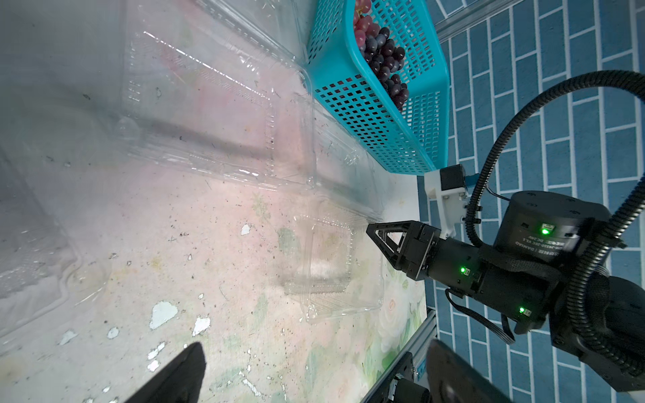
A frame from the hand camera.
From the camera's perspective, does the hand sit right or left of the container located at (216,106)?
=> right
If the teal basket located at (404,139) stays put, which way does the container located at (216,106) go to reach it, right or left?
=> right
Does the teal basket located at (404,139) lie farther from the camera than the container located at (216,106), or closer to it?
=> farther
